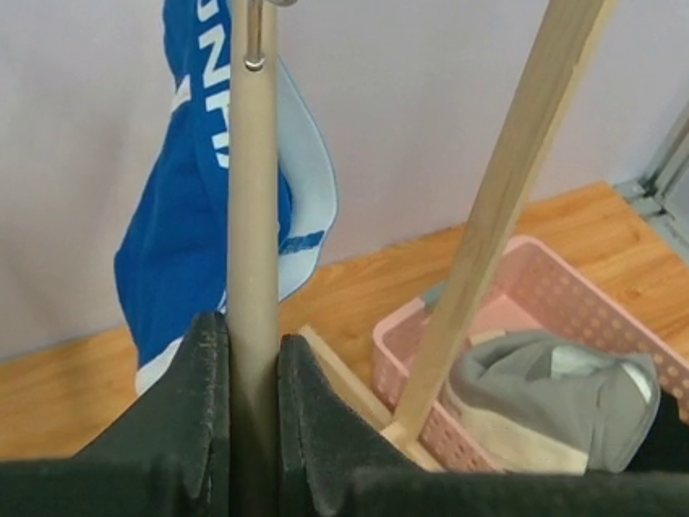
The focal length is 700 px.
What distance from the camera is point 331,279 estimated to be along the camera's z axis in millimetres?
734

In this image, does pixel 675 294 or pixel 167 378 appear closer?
pixel 167 378

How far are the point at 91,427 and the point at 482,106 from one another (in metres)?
0.459

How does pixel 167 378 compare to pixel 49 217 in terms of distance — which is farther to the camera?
pixel 49 217

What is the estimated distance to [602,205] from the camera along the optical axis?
33.96 inches

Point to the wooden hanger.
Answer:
(253, 187)

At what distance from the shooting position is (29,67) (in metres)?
0.424

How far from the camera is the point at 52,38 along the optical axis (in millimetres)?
417

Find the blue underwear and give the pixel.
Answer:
(177, 221)

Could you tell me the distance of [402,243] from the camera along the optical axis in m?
0.780

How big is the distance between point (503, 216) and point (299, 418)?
312 mm

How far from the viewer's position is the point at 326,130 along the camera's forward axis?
0.593m

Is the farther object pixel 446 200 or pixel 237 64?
pixel 446 200

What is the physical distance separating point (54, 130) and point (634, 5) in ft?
1.712

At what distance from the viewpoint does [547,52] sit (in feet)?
1.059

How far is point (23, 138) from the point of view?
1.505 ft

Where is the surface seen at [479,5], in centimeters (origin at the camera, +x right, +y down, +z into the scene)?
(10.5, -20.1, 56.9)

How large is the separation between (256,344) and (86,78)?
0.381 meters

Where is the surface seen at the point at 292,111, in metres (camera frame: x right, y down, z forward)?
(-0.013, -0.034, 0.162)
